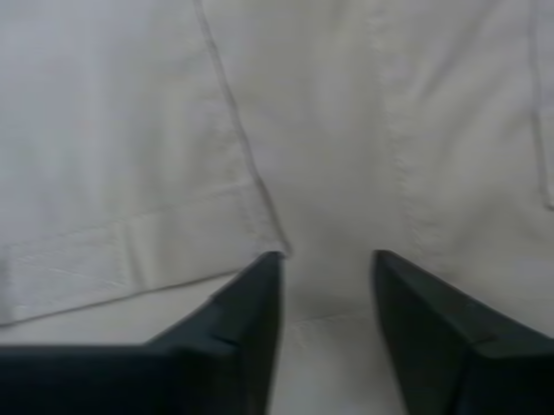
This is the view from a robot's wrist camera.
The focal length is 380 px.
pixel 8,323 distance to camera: 13.7 cm.
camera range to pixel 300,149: 12.6 cm.
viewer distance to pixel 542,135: 11.5 cm.
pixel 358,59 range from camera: 12.6 cm.
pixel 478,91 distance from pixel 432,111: 1.7 cm.
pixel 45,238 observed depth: 13.8 cm.
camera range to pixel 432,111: 12.1 cm.
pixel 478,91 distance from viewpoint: 12.0 cm.
